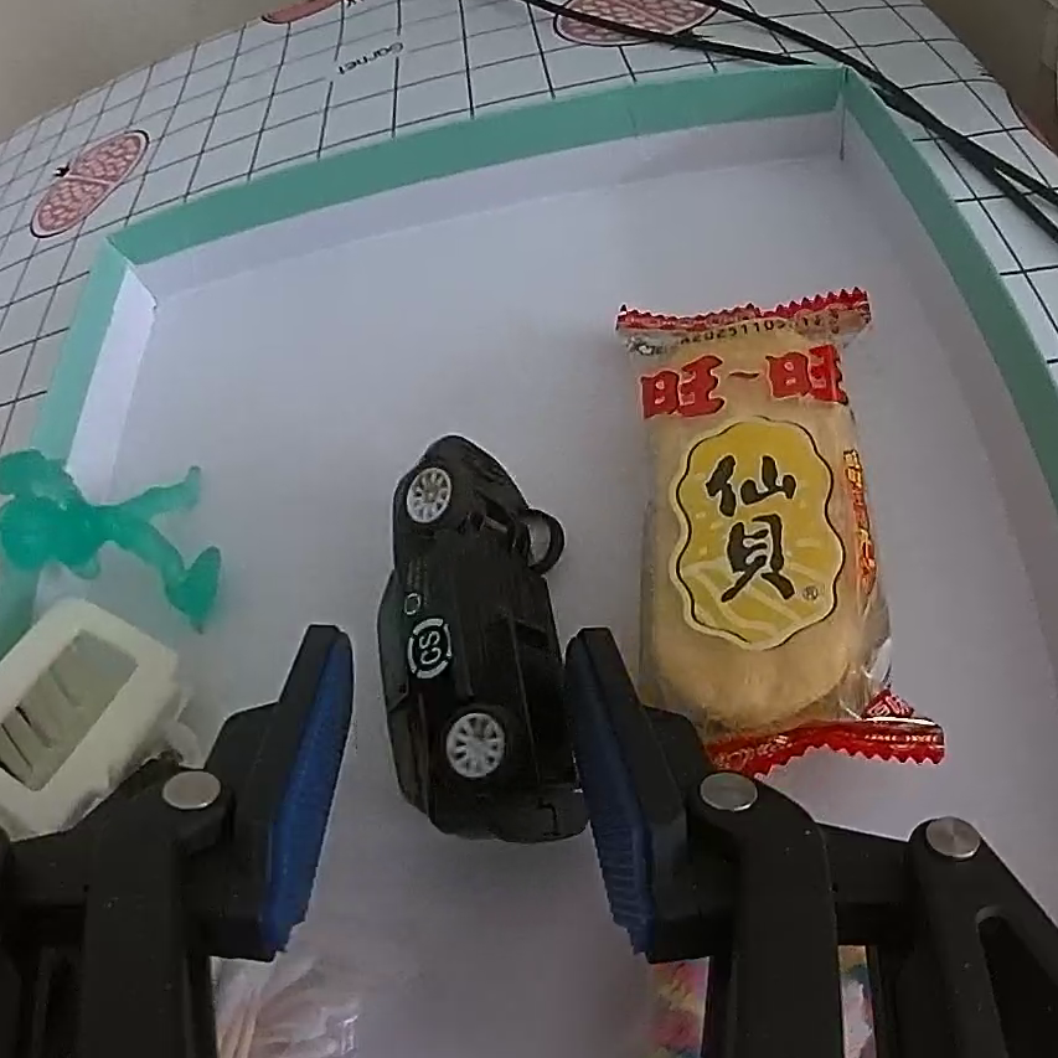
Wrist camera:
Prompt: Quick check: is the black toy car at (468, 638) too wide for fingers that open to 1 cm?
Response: Yes.

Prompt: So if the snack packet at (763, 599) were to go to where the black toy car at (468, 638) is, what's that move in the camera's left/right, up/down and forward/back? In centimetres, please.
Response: 4.6 cm left, 0.6 cm down, 0.6 cm forward.

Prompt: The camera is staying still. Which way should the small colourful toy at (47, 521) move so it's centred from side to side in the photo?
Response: Right.

